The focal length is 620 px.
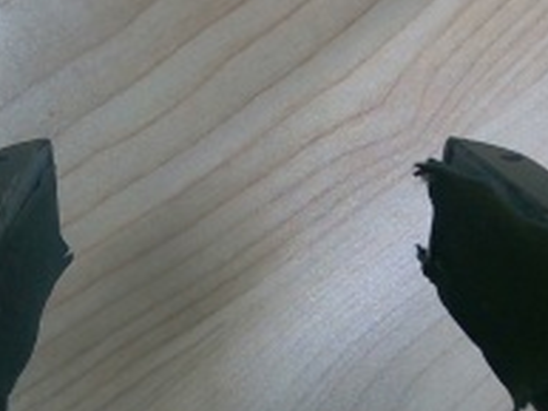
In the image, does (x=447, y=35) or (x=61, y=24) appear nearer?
(x=61, y=24)

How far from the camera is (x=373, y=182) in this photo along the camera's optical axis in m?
0.150

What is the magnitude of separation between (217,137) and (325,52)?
0.110 ft

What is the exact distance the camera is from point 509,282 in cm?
9.1

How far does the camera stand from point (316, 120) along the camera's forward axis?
0.147 m

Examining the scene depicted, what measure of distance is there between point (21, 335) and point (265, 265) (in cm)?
6.8

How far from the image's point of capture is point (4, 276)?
0.249 feet

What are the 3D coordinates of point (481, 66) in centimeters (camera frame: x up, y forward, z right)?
(3.5, 15.8, 5.1)

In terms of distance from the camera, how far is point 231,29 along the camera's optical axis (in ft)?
0.471

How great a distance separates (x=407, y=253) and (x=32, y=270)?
91 mm

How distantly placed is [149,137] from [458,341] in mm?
88

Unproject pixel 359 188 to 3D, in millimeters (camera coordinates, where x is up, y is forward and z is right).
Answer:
(4, 149, 20)

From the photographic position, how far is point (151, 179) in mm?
137

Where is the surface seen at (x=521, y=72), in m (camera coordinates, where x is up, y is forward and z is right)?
(0.034, 0.161, 0.061)

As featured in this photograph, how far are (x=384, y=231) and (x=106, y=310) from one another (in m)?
0.067

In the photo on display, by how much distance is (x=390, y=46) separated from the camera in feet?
0.502

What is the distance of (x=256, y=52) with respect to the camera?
14.5cm

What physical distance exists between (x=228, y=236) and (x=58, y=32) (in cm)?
6.0

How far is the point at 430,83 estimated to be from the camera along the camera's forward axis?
6.10 inches

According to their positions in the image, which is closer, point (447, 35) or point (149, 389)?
point (149, 389)
